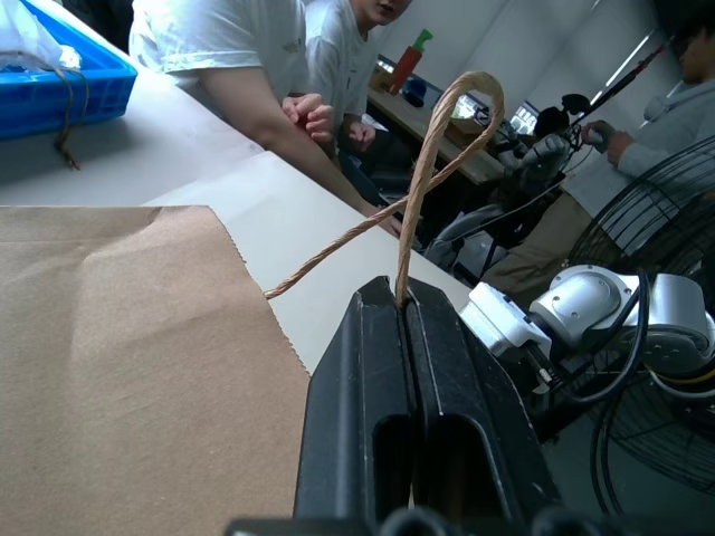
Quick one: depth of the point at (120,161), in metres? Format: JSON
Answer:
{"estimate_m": 0.419}
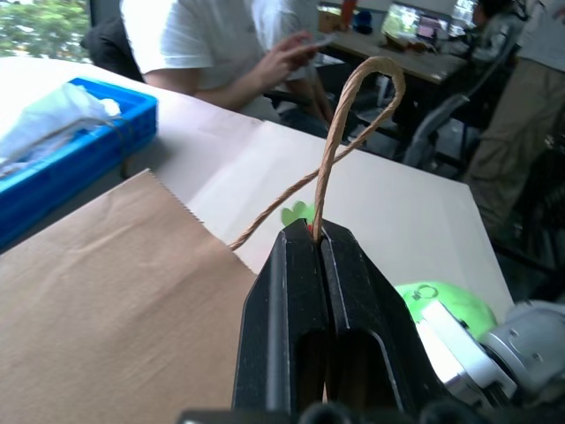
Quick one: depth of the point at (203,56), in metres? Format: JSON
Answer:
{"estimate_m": 0.770}
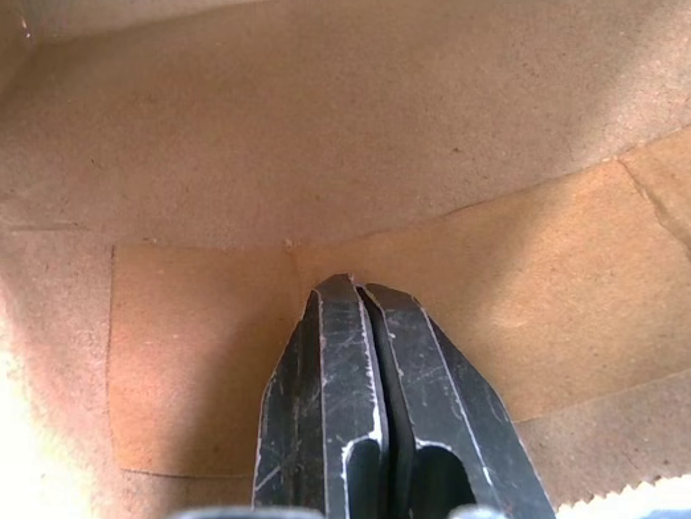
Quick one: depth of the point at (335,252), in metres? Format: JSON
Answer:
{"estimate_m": 0.112}
